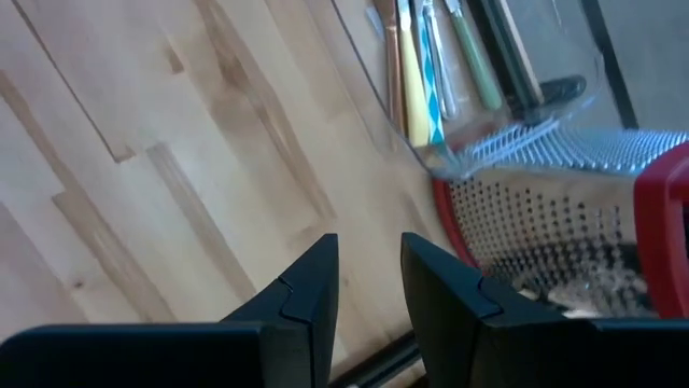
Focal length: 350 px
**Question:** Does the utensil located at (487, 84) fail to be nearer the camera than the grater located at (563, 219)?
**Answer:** yes

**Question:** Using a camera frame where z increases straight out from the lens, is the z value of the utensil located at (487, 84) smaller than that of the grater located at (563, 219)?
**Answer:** no

